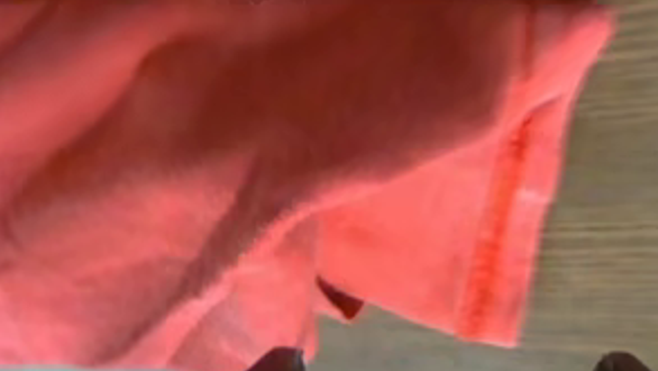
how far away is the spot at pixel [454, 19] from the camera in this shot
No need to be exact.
I'd estimate 0.14 metres.
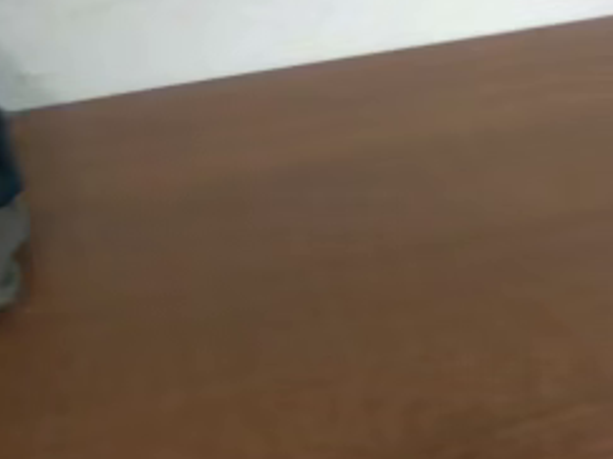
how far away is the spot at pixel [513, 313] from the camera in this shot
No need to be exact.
I'd estimate 0.38 metres.
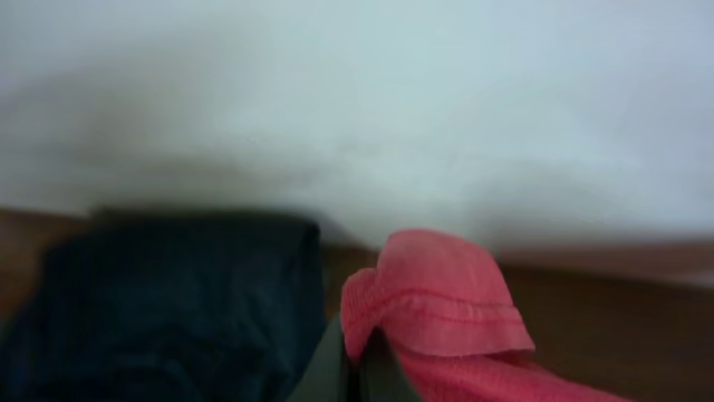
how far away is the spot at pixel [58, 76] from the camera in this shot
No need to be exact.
I'd estimate 0.25 metres.
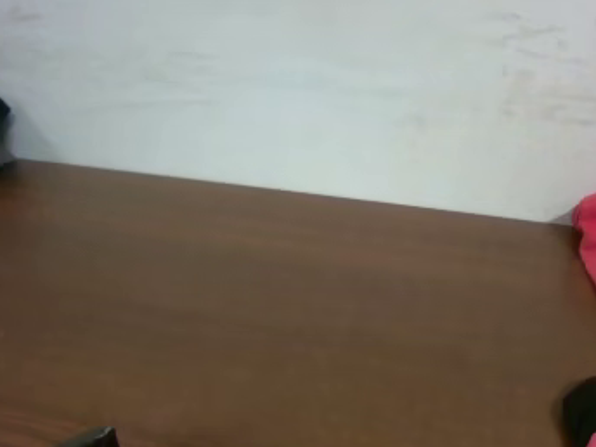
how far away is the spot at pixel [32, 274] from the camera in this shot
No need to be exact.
I'd estimate 0.51 metres.
